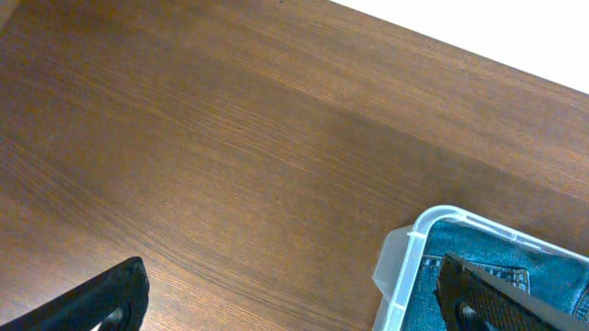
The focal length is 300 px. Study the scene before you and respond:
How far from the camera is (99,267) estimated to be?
361 millimetres

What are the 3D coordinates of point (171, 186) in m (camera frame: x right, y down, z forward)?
(-0.158, 0.025, 0.381)

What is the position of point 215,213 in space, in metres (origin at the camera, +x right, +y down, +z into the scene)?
(-0.100, 0.059, 0.374)

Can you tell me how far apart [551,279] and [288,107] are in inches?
12.46

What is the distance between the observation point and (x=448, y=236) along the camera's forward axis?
0.238m

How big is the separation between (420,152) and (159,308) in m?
0.377

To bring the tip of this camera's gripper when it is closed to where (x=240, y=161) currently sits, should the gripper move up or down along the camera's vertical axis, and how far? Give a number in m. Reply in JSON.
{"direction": "up", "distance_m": 0.040}

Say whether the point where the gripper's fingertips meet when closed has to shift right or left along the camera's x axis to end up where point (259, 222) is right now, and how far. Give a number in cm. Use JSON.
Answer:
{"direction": "left", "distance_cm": 4.3}

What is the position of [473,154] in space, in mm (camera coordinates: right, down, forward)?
(233, -16, 389)

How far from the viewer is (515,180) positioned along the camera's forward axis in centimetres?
38.2

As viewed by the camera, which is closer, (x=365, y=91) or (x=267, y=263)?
(x=267, y=263)

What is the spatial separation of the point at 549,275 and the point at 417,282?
98mm

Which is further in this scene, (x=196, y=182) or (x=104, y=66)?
(x=104, y=66)

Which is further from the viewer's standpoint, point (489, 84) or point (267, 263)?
point (489, 84)

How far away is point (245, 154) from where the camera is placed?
0.388 metres

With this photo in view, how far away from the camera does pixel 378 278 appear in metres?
0.357

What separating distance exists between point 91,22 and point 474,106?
55.0cm

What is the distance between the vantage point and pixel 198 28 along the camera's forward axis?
1.387 feet

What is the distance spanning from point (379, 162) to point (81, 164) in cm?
38.8

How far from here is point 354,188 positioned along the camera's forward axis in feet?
1.249

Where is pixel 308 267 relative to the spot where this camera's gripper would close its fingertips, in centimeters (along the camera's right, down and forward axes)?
(1.7, 8.9, 26.7)

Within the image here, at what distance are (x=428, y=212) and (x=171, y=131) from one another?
1.059ft

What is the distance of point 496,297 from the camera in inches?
2.70

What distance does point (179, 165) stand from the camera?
1.266 feet

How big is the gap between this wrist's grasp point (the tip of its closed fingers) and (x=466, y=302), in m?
0.050
